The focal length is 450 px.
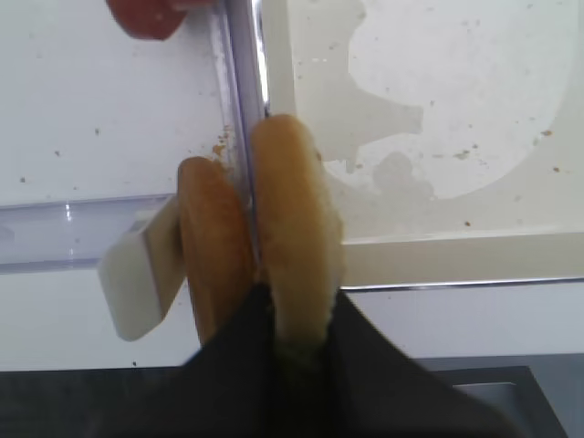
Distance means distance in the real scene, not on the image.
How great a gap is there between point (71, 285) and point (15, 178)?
0.06 m

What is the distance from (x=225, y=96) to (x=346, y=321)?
0.13 meters

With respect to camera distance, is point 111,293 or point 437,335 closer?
point 111,293

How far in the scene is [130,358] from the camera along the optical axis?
245mm

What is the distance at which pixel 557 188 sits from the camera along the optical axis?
0.20 metres

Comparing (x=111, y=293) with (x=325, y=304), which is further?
(x=111, y=293)

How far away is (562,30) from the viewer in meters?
0.17

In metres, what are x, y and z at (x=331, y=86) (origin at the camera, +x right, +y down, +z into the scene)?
(0.016, -0.046, 0.185)

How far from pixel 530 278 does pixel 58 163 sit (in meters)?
0.21

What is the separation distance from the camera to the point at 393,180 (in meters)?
0.20

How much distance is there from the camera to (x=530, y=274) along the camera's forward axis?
0.19 meters

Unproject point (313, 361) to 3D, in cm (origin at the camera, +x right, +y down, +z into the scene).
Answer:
(0.4, 3.2, 8.6)

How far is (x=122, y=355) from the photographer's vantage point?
0.801 feet

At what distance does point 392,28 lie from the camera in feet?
0.57

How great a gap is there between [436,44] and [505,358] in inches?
6.43

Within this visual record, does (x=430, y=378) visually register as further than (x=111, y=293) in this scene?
No

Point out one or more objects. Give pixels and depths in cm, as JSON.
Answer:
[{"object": "cream tray", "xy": [438, 247], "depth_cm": 20.5}, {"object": "white holder block", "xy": [138, 275], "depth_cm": 16.4}]

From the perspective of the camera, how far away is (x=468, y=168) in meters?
0.20
